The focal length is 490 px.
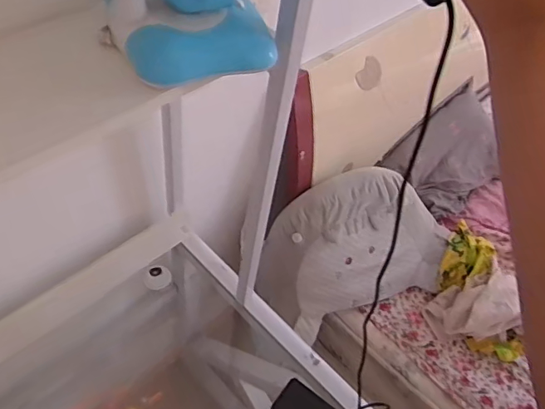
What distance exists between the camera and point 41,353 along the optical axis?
118.7 centimetres

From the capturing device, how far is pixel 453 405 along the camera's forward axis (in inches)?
44.99

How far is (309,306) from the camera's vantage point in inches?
49.02

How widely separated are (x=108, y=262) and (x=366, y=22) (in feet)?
2.75

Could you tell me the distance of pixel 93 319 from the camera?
1249 millimetres

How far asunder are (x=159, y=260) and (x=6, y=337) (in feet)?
1.31

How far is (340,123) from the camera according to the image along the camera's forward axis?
4.555ft

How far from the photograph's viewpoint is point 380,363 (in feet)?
3.99

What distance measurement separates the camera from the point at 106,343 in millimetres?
1283

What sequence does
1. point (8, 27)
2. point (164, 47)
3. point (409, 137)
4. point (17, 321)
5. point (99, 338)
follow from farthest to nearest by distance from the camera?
point (409, 137) → point (99, 338) → point (17, 321) → point (8, 27) → point (164, 47)

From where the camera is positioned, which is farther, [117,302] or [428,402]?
[117,302]

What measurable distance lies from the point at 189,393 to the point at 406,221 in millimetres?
799

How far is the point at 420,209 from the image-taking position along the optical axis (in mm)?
1324

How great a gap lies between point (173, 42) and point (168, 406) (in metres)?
1.20

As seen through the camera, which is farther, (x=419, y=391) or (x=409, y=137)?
(x=409, y=137)

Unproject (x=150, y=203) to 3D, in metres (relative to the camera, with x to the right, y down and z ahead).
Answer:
(-0.246, -0.003, 0.981)

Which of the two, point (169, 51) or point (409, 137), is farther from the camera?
point (409, 137)

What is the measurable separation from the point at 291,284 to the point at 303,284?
0.105 ft

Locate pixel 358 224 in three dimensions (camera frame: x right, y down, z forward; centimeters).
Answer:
(21.1, 4.8, 120.6)

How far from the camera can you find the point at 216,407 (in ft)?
4.72

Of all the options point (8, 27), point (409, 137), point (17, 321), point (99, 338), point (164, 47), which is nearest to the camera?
point (164, 47)

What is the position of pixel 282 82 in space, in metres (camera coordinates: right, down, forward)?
(0.011, -0.143, 0.574)

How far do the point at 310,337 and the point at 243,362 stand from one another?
187 mm
